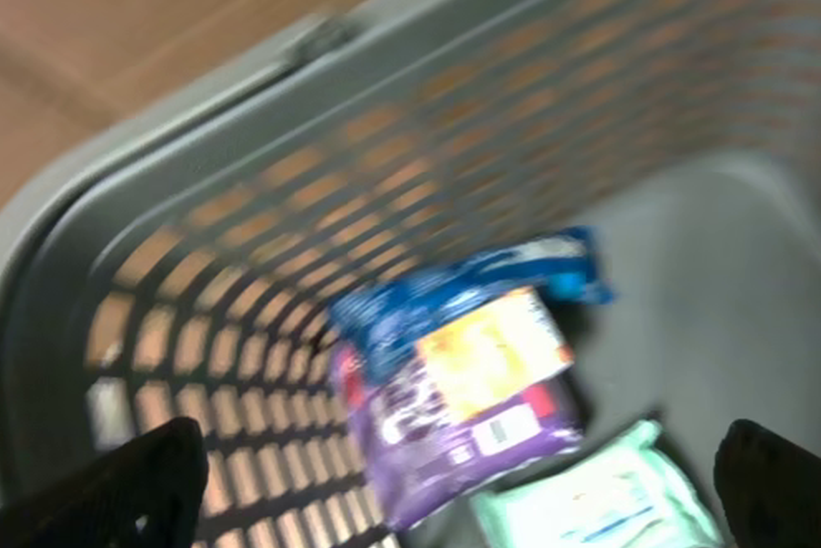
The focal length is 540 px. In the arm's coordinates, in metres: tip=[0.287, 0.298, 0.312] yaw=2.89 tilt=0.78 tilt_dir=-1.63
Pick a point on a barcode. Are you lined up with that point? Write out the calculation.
Barcode: pixel (510, 426)
Where the gripper would land if lowered straight down: (528, 438)
Gap right in the image ≈ -0.010 m
Gap up in the image ≈ 0.007 m
Image right, in the arm's axes = (cos(yaw), sin(yaw)) = (cos(2.89), sin(2.89)) = (-0.969, 0.249)
Image up, in the arm's axes = (-sin(yaw), cos(yaw)) = (-0.249, -0.969)
Move = gap right × image right + gap up × image up = -0.010 × (-0.969, 0.249) + 0.007 × (-0.249, -0.969) = (0.008, -0.009) m
Target = tip + move = (0.287, 0.298) + (0.008, -0.009) = (0.295, 0.289) m
Distance to move = √(0.008² + (-0.009)²) = 0.012 m
Lined up (within 0.02 m)? 0.012 < 0.02, so yes
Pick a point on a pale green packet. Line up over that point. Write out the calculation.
Pale green packet: pixel (616, 507)
Where the gripper would land if lowered straight down: (528, 438)
Gap right in the image ≈ 0.050 m
Gap up in the image ≈ -0.040 m
Image right, in the arm's axes = (cos(yaw), sin(yaw)) = (cos(2.89), sin(2.89)) = (-0.969, 0.249)
Image up, in the arm's axes = (-sin(yaw), cos(yaw)) = (-0.249, -0.969)
Move = gap right × image right + gap up × image up = 0.050 × (-0.969, 0.249) + (-0.040) × (-0.249, -0.969) = (-0.038, 0.051) m
Target = tip + move = (0.287, 0.298) + (-0.038, 0.051) = (0.249, 0.349) m
Distance to move = √((-0.038)² + 0.051²) = 0.064 m
Lined up before the move (within 0.02 m)? 0.064 ≥ 0.02, so no
